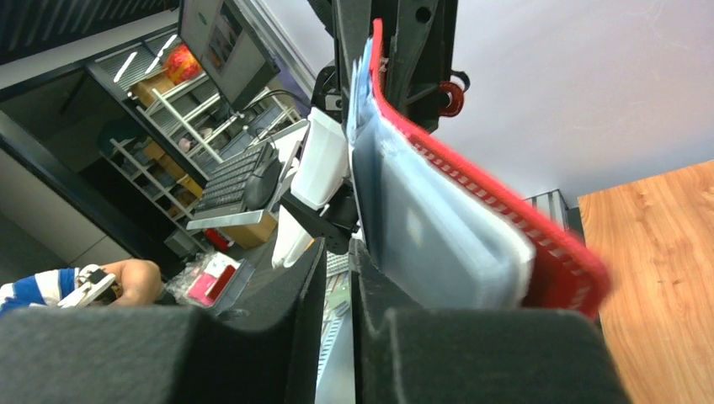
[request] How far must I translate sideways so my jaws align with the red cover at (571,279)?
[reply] 4.9 cm to the right
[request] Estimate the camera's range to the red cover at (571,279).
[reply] about 7.0 cm
